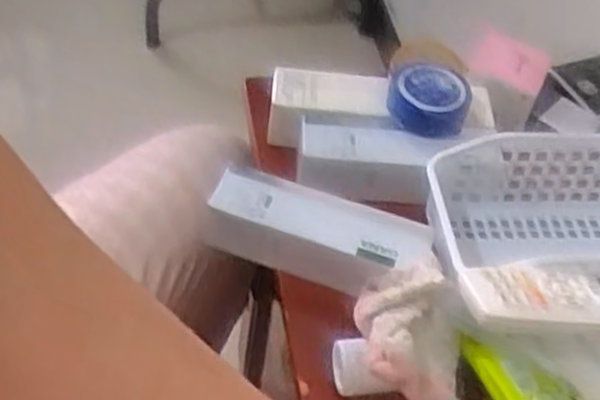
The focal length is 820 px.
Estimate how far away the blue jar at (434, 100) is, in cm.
67.1
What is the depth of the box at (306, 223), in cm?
60.6
